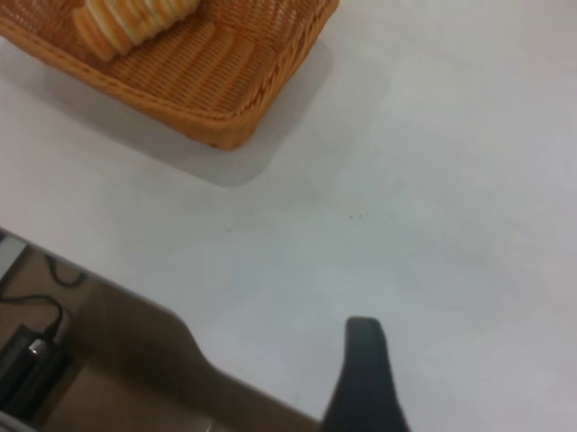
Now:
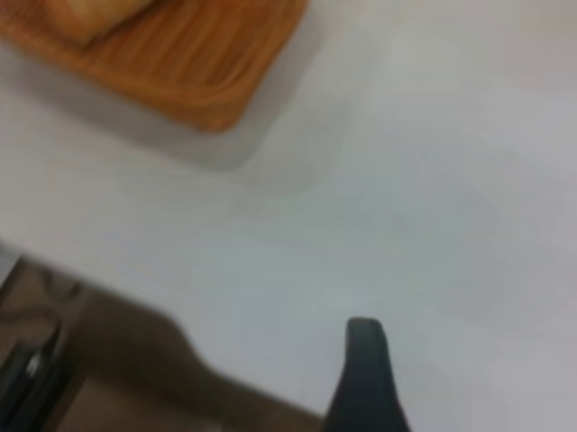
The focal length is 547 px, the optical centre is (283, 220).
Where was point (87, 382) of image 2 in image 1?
[85, 370]
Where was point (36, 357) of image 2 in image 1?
[36, 344]
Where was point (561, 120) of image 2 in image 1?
[552, 157]
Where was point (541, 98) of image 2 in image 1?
[534, 135]
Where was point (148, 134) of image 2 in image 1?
[164, 146]
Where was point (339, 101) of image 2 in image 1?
[344, 125]
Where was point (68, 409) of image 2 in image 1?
[65, 395]
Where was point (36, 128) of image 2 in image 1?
[60, 134]
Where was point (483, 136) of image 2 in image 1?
[477, 168]
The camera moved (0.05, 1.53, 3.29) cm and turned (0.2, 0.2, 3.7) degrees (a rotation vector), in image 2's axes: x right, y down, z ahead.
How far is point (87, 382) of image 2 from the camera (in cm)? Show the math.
Same point in image 1: (85, 370)
Lens distortion: small
Without the rotation = (85, 370) rotated by (-0.2, -0.2, -3.7) degrees = (93, 385)
Shift in x = 93 − 87 = 6 px, too small to triangulate
Depth by eye ≈ 124.8 cm
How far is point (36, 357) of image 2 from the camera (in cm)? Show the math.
Same point in image 1: (36, 344)
Lens distortion: small
Without the rotation = (36, 344) rotated by (-0.2, -0.2, -3.7) degrees = (42, 362)
Shift in x = 42 − 36 = 6 px, too small to triangulate
Depth by eye ≈ 121.0 cm
